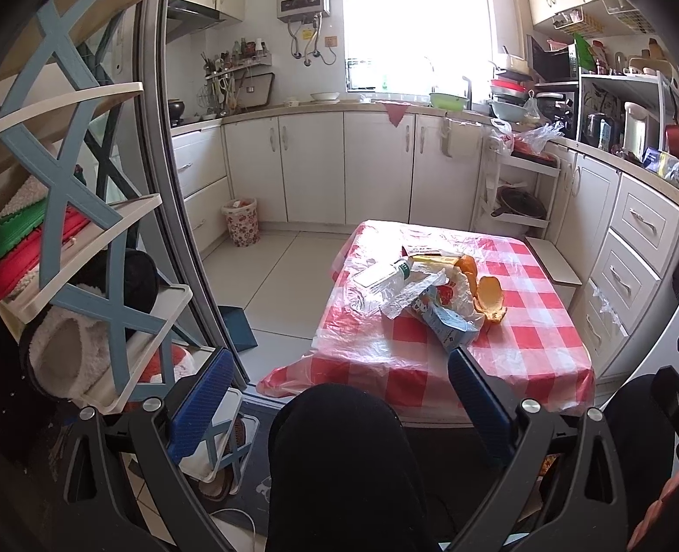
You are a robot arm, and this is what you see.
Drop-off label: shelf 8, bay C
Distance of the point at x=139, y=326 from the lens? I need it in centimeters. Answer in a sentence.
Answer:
The point at x=139, y=326 is at a depth of 27.0 centimeters.
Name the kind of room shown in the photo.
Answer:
A kitchen
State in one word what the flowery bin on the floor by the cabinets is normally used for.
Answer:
Rubbish
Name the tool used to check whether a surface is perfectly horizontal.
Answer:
A spirit level
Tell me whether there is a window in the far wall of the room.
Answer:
Yes, there is a bright window in the far wall.
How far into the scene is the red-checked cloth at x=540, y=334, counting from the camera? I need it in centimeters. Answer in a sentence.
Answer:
Measured from the camera, the red-checked cloth at x=540, y=334 is 37.5 centimeters away.
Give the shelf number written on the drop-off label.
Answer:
Shelf 8
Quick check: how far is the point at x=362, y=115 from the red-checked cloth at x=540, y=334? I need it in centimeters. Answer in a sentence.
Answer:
The Euclidean distance from the point at x=362, y=115 to the red-checked cloth at x=540, y=334 measures 124.8 centimeters.
